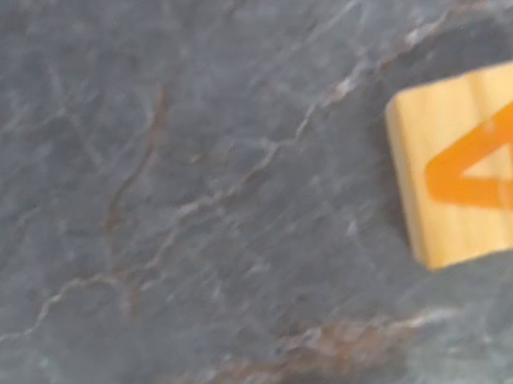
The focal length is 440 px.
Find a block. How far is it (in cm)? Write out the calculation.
Pixel: (488, 160)
Edges: (467, 73), (510, 248)
Span in the image = √((510 - 467)² + (248 - 73)²) = 180 px
True span ≈ 3.0 cm
Distance from the camera = focal length · true span / span in the image = 440 · 3.0 / 180 = 7.3 cm
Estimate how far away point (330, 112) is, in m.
0.089
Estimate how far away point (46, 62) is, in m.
0.088
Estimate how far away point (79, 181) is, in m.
0.091
